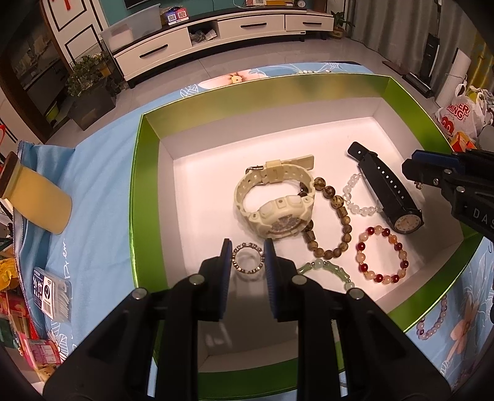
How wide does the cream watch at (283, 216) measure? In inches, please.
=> Around 2.3 inches, I'd say.
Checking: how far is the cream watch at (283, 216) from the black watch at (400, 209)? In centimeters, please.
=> Approximately 11.2 centimeters.
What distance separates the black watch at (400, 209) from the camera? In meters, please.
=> I'd estimate 0.127 meters.
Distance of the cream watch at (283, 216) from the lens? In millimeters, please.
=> I'd estimate 122 millimeters.
